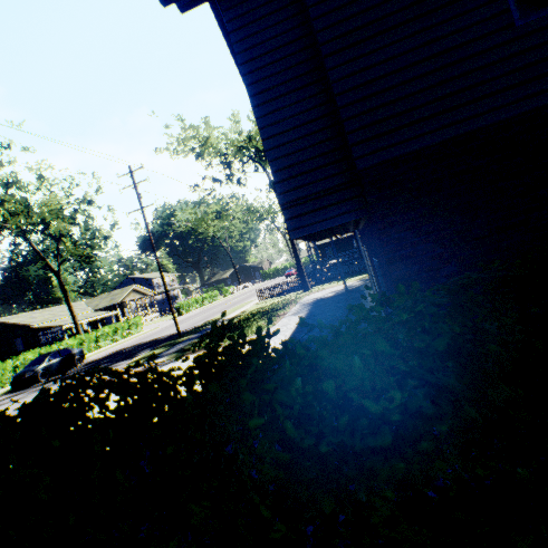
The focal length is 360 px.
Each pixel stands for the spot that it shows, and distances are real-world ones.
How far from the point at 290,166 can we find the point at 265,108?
3.08ft

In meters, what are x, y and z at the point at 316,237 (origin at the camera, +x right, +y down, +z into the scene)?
(0.80, -0.69, 6.68)

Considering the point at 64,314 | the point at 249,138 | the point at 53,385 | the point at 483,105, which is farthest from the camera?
the point at 64,314

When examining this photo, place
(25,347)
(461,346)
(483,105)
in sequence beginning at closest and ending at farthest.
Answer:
(461,346) → (483,105) → (25,347)

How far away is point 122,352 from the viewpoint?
86.7ft

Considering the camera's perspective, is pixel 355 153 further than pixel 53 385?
No

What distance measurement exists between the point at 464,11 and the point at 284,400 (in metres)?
4.91

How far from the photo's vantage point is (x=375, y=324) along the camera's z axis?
2.12m

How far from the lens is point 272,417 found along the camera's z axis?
163cm

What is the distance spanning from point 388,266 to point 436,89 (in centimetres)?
216

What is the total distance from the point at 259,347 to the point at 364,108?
11.4ft

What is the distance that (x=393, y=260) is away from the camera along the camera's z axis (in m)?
4.44

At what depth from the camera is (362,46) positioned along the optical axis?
4.31 metres

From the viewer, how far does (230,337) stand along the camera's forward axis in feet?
8.26

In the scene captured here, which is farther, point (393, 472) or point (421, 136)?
point (421, 136)

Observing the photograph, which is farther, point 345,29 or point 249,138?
point 249,138

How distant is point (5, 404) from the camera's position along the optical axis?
1818cm

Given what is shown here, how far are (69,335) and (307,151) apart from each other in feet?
173

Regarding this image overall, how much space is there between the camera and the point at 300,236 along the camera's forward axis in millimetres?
5201

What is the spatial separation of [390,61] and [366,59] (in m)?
0.28

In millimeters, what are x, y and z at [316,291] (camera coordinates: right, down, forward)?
(3292, 1365, 27651)

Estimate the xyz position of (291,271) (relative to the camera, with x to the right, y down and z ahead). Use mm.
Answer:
(3533, -473, 69896)

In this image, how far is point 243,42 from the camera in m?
5.15
